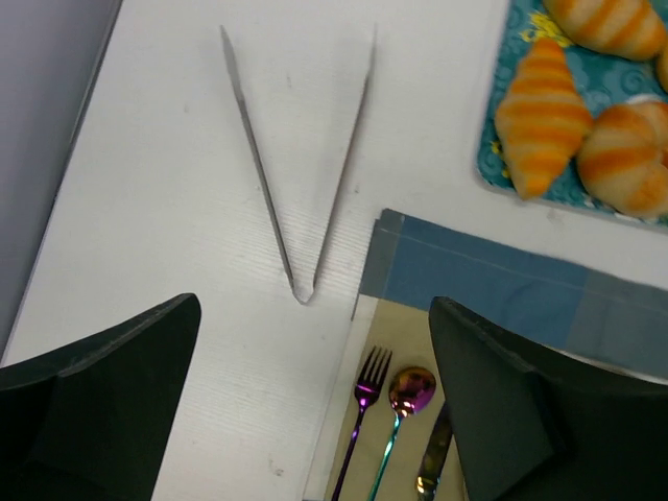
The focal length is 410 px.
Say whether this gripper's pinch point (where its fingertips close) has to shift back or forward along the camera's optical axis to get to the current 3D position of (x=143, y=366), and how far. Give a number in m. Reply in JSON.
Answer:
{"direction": "back", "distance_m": 0.041}

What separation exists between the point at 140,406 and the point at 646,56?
0.505m

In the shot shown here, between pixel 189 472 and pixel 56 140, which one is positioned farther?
pixel 56 140

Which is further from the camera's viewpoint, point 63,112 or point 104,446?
point 63,112

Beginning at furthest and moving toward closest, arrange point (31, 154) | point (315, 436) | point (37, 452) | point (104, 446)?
point (31, 154) > point (315, 436) > point (104, 446) > point (37, 452)

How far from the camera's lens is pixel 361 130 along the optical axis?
40.3 centimetres

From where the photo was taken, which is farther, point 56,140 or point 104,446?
point 56,140

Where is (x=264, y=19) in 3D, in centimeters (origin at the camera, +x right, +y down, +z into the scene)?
(-6.7, -24.4, 41.6)

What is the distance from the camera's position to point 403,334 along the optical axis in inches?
14.98

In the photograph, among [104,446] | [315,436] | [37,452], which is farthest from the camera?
[315,436]

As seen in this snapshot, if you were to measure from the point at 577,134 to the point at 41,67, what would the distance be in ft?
1.638

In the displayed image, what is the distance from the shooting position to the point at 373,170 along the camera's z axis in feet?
1.309

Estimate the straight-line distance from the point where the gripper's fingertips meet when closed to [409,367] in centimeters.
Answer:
23.8

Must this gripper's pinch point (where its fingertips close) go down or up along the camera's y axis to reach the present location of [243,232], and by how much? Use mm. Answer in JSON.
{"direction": "up", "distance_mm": 41}

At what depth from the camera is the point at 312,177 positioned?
400 millimetres

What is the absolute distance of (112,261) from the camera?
0.397 metres

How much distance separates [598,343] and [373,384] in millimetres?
213

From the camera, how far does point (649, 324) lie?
14.84 inches

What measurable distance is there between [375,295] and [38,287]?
1.081 ft

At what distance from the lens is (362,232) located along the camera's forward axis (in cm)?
39.3

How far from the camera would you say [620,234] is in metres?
0.388

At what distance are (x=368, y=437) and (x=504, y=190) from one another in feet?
0.877

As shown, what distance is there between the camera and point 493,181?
1.280 ft

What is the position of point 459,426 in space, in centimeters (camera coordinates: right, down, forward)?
(3.8, 4.9, 11.8)

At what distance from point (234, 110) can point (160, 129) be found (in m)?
0.077

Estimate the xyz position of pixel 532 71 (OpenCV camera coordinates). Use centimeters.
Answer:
(18.4, -16.8, 36.6)

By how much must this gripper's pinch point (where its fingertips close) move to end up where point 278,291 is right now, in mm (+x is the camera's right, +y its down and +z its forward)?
(-44, 16, 241)
